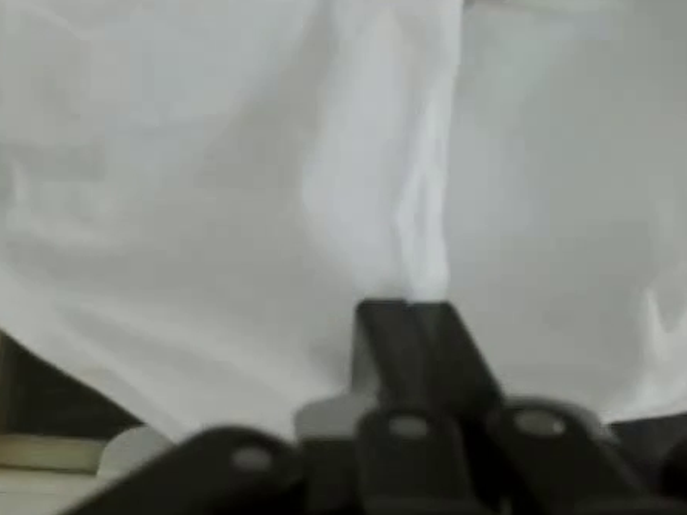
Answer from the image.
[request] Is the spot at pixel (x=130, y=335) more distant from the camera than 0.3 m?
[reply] no
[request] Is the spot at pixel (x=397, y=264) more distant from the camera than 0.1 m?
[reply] yes
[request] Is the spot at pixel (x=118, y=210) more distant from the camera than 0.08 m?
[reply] yes
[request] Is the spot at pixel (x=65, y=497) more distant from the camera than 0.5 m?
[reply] no
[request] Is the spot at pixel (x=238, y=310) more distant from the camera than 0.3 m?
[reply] no
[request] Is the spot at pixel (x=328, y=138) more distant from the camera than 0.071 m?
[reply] yes
